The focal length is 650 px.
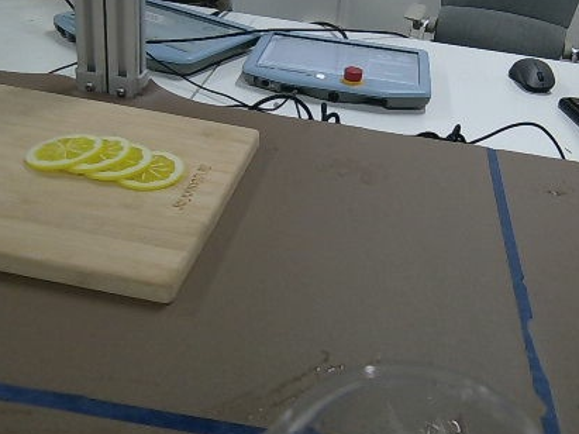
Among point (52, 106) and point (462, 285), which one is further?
point (52, 106)

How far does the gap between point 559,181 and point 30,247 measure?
47.4 cm

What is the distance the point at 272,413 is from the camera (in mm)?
366

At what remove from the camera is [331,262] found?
0.483m

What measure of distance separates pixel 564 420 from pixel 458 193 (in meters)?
0.251

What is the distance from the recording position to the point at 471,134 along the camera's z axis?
93.4 centimetres

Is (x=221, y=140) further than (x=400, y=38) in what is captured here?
No

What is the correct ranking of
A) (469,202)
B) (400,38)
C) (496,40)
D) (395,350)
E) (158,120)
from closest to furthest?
1. (395,350)
2. (469,202)
3. (158,120)
4. (400,38)
5. (496,40)

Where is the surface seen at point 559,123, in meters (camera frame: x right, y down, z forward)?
(0.430, -0.148, 1.003)

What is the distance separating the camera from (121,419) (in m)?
0.356

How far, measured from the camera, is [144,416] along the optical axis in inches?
14.14

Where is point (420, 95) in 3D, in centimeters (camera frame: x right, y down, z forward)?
(19.9, -18.5, 97.1)

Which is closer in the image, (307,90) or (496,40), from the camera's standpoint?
(307,90)

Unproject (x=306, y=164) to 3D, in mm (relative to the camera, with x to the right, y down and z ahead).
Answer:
(16, -49, 604)

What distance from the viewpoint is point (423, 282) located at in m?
0.473

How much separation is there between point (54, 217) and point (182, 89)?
0.539 m

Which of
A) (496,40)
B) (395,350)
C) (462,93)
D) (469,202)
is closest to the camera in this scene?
(395,350)

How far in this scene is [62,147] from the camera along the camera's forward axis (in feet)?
1.772

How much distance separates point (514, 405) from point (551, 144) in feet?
2.128

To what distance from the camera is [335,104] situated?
0.978 meters

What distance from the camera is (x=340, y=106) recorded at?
974 millimetres

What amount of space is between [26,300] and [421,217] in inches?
12.01

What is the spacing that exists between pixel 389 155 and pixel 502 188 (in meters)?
0.112
